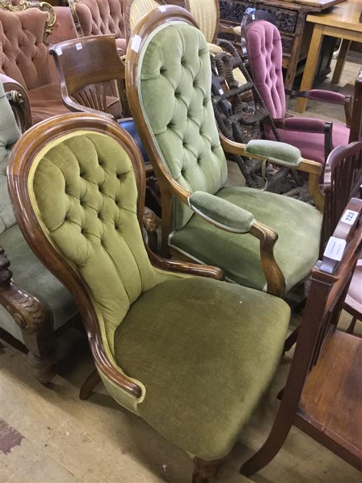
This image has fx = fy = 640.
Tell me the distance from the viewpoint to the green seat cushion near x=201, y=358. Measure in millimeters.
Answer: About 1539 mm
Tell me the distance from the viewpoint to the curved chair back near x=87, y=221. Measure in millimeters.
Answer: About 1575 mm
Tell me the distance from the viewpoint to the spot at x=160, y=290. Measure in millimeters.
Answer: About 1756 mm
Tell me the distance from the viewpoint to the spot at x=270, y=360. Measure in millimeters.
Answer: About 1580 mm
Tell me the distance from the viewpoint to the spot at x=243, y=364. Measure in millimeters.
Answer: About 1539 mm
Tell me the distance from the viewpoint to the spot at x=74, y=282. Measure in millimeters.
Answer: About 1572 mm
